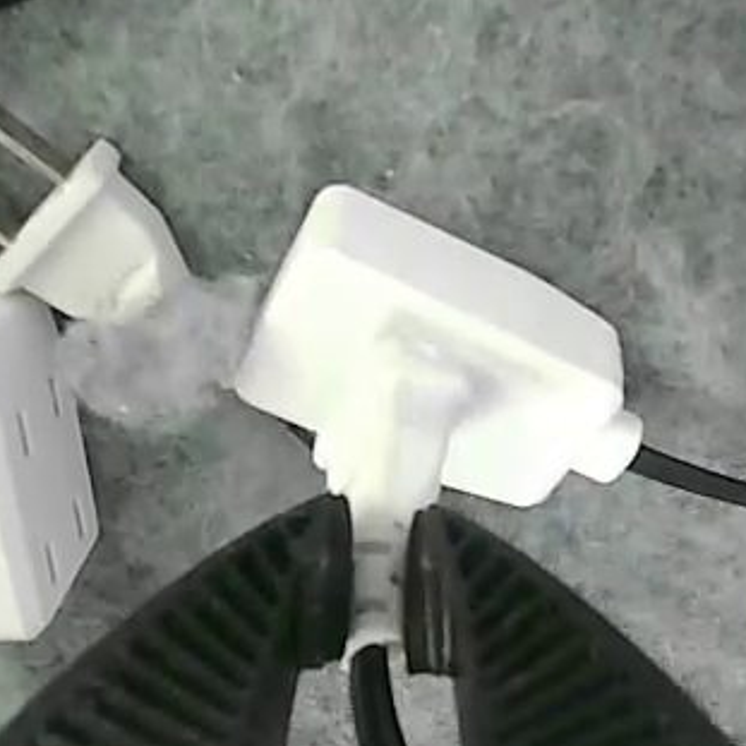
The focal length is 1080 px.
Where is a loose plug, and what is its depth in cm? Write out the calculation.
Position in the image: (75, 226)
Edges: (1, 247), (120, 162)
Size in pixels = sqrt((120 - 1)**2 + (247 - 162)**2) = 146 px
Real size ~ 2.1 cm
Distance = focal length * real size / size in pixels = 1080 * 2.1 / 146 = 15.5 cm
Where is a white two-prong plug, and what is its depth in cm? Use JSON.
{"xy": [377, 468], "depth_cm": 13.1}
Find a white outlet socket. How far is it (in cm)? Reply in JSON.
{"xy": [432, 349], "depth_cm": 12.9}
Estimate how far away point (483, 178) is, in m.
0.153
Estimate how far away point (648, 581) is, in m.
0.188
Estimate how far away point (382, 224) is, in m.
0.130
